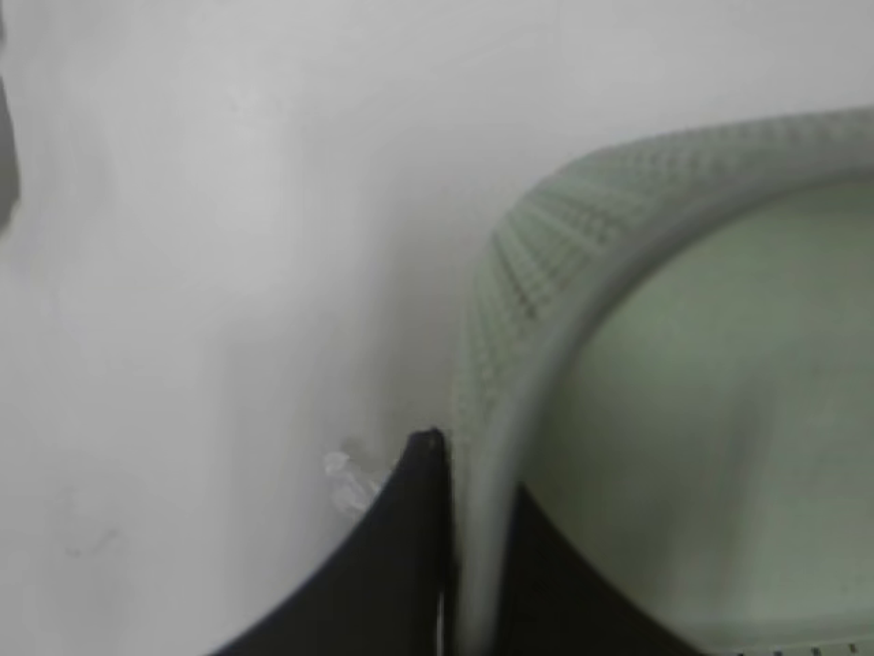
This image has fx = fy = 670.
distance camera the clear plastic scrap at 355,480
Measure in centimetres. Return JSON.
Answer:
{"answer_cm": 18.9}
